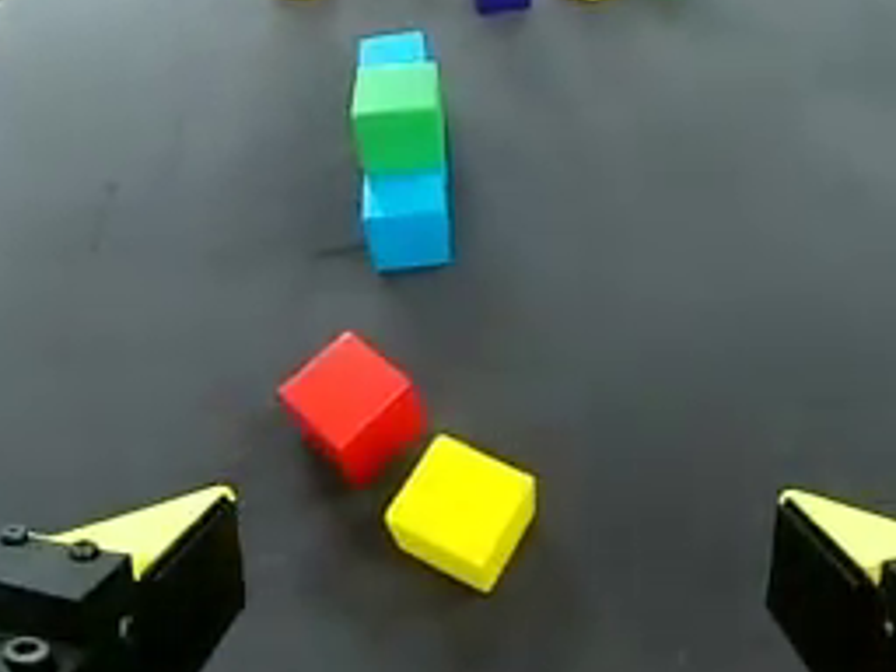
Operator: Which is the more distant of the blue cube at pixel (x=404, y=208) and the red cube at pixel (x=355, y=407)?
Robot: The blue cube.
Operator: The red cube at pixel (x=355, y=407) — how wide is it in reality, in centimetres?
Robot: 4.0 centimetres.
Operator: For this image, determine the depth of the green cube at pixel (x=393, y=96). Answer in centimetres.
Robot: 26.2 centimetres.
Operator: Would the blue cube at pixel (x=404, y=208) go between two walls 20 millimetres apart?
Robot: No.
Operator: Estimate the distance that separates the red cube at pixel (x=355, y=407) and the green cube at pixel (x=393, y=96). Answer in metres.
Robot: 0.113 metres.
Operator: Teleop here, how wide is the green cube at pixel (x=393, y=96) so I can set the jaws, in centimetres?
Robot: 3.3 centimetres.
